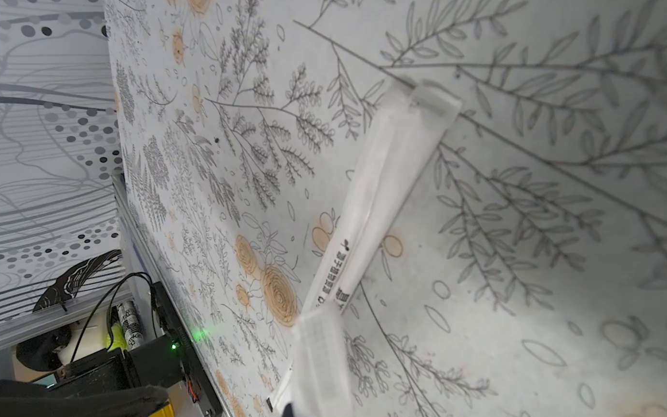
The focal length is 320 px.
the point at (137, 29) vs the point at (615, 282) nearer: point at (615, 282)
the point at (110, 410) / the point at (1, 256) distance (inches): 22.5
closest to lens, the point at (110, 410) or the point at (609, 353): point at (609, 353)
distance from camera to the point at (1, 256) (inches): 19.2
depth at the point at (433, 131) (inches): 3.9
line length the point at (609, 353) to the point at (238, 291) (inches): 8.6
